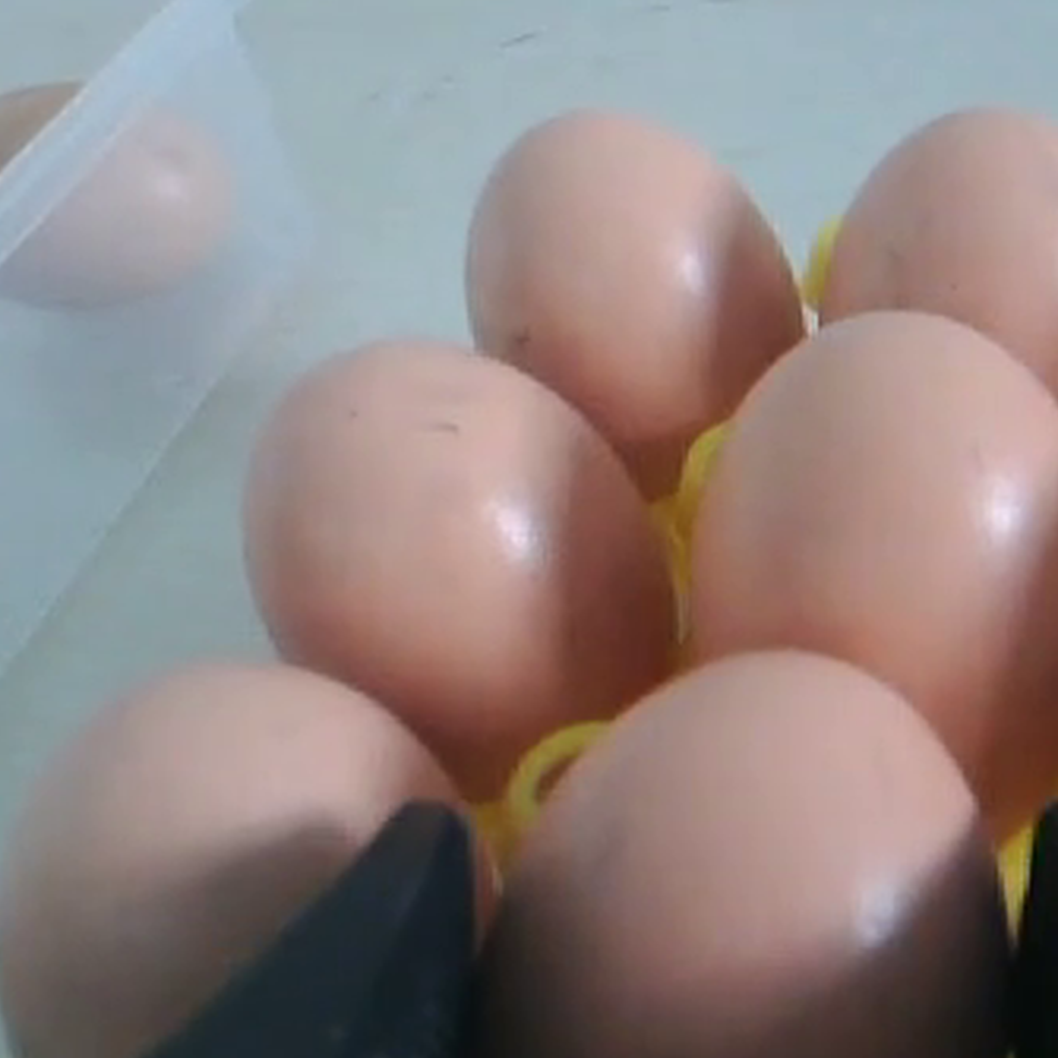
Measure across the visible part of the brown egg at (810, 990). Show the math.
Real size: about 3.6 cm
Edges: (478, 990), (1002, 990)
Size in the image = 1002 - 478 = 524 px
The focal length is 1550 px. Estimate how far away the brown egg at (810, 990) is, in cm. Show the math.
Depth = focal length * real size / size in the image = 1550 * 3.6 / 524 = 10.6 cm
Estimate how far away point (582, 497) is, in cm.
16.6
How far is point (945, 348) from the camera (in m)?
0.148
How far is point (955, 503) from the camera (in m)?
0.137
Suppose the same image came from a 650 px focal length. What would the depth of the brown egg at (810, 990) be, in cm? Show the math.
Depth = focal length * real size / size in the image = 650 * 3.6 / 524 = 4.5 cm
